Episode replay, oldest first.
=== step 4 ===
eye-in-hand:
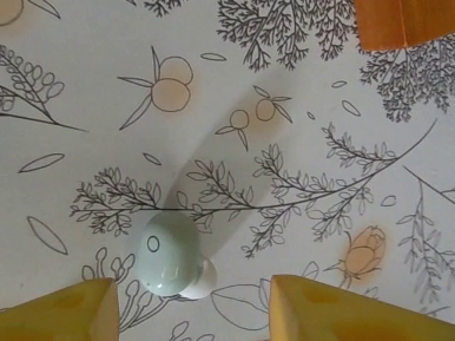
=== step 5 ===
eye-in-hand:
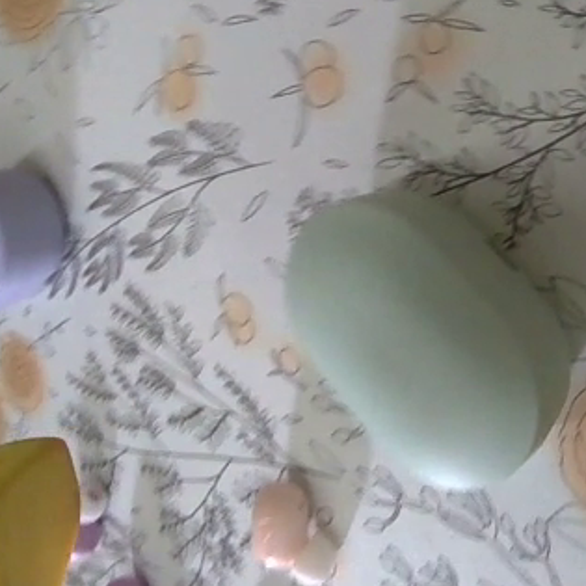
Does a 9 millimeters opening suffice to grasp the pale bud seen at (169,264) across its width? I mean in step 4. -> nope
